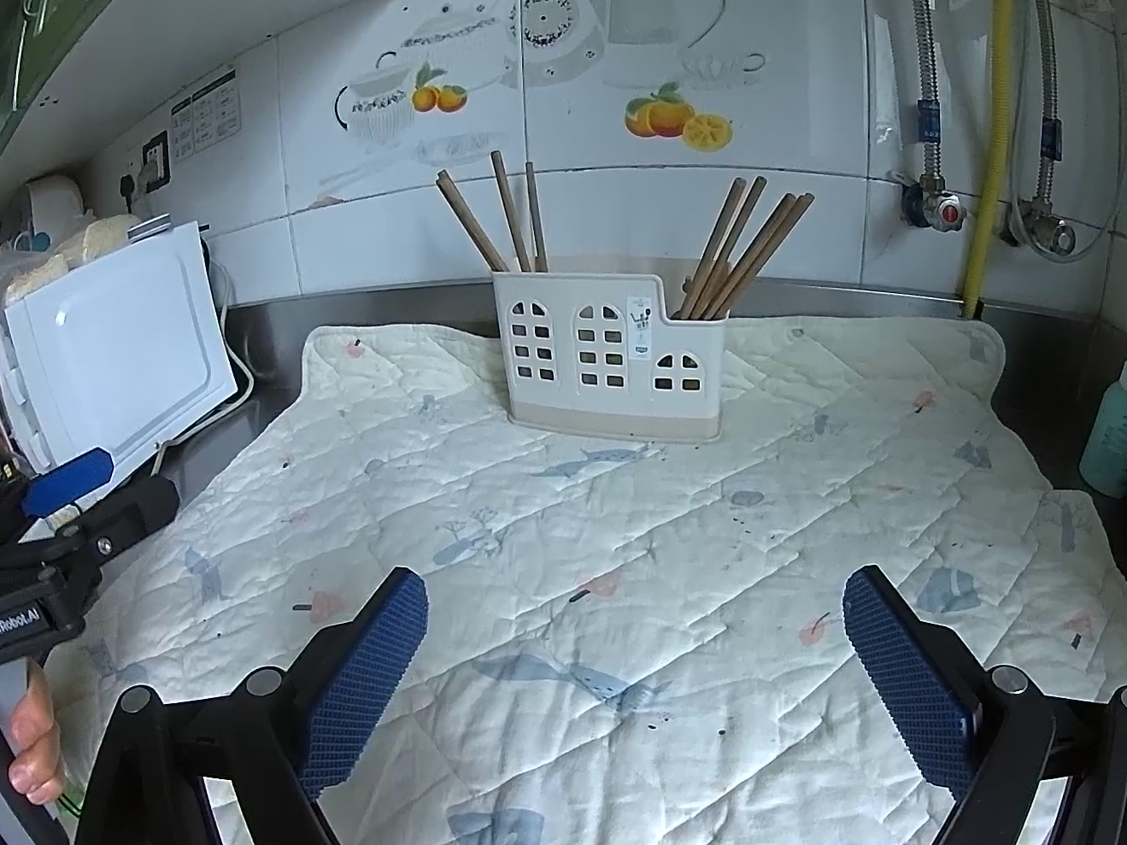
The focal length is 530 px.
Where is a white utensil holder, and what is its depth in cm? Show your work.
Location: (597, 359)
Endpoints: (503, 355), (721, 359)
Size in the image = √((721 - 503)² + (359 - 355)²) = 218 px
Actual size ≈ 18.7 cm
Depth = focal length · actual size / size in the image = 530 · 18.7 / 218 = 45.5 cm
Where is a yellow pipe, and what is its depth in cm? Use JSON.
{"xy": [996, 132], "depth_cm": 34.7}
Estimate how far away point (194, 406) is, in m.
0.492
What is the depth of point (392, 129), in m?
0.460
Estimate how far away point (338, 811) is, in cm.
16.3
